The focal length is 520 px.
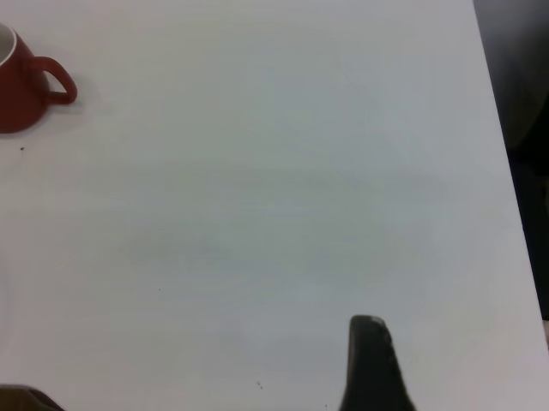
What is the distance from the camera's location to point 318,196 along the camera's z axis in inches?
20.89

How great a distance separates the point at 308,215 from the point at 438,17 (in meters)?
0.328

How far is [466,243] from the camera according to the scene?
506 mm

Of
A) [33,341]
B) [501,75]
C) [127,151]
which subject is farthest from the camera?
[501,75]

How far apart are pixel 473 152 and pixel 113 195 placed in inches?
14.85

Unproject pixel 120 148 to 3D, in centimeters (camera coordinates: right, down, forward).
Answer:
(-15.9, -6.5, 55.7)

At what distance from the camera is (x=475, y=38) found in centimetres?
63.8

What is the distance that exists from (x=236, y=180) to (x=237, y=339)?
0.543 ft

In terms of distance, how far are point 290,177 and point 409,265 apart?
0.484 ft

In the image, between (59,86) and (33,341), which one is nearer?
(33,341)

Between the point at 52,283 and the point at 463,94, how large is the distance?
0.477m

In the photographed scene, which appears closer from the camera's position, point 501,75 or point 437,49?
point 437,49

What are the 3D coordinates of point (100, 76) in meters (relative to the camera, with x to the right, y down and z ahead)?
(-0.194, -0.154, 0.604)

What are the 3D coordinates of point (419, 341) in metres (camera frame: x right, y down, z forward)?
(0.132, 0.116, 0.461)

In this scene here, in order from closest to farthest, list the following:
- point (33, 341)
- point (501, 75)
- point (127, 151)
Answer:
point (33, 341)
point (127, 151)
point (501, 75)

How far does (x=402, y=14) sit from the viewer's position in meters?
0.656

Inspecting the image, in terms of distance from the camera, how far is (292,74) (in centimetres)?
60.8

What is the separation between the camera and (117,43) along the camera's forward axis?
630 millimetres

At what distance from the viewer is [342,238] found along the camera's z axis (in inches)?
20.01

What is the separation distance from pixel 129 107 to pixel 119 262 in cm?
18.7

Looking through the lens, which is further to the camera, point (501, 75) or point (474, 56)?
point (501, 75)

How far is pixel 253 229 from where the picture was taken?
1.682 ft

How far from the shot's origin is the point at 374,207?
525mm
